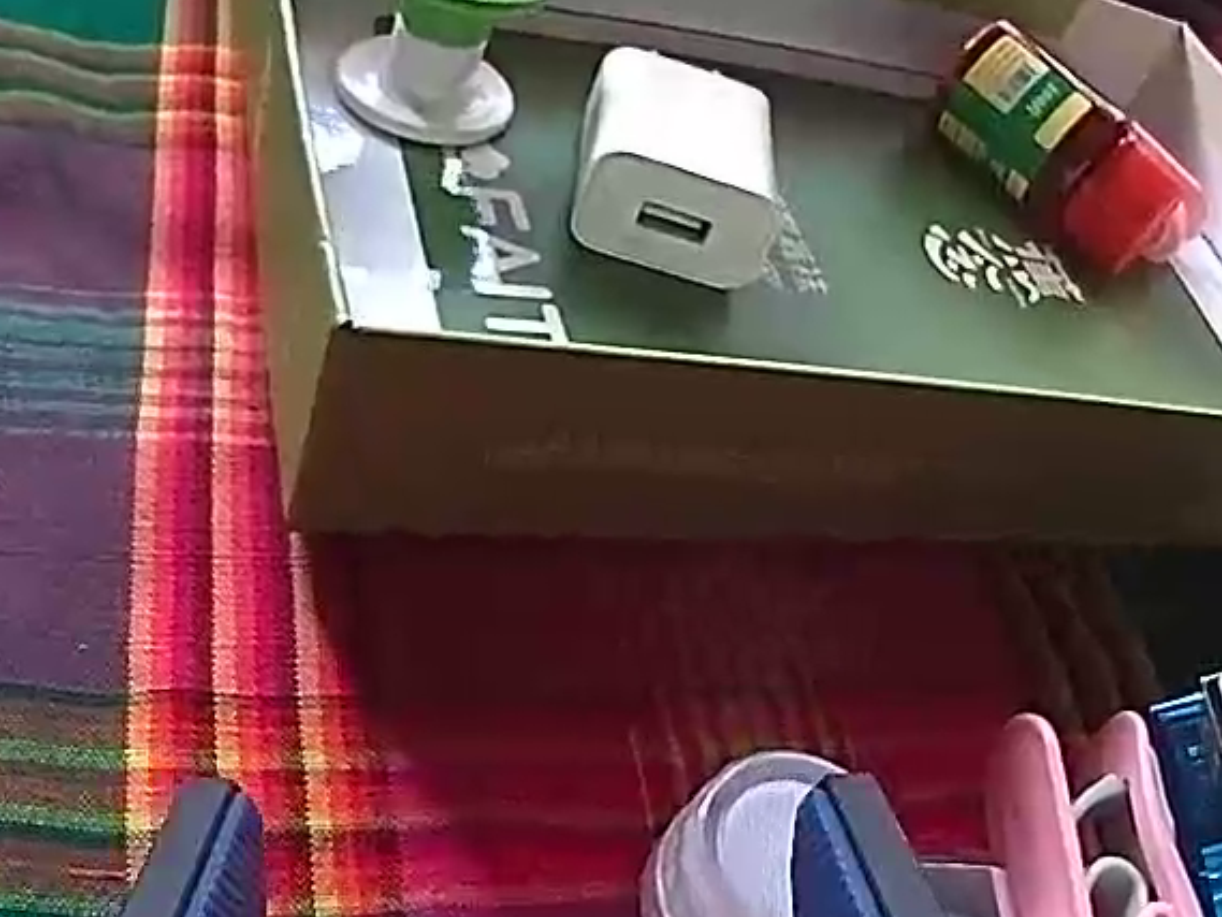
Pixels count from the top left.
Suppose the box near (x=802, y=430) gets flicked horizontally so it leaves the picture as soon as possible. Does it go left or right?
right

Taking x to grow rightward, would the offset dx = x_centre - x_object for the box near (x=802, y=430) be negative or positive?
negative

